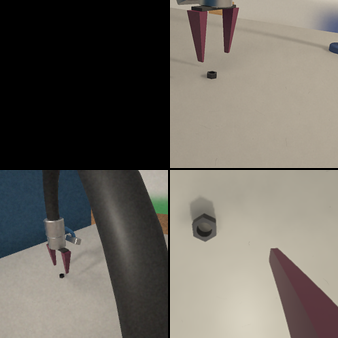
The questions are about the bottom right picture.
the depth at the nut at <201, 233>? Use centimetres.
14.3 centimetres.
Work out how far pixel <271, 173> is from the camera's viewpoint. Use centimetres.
13.0 centimetres.
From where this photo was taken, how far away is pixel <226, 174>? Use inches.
4.9 inches.
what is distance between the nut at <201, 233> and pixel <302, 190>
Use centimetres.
9.5 centimetres.
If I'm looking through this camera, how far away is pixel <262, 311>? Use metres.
0.218 metres.
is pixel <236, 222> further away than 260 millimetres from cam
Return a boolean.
False
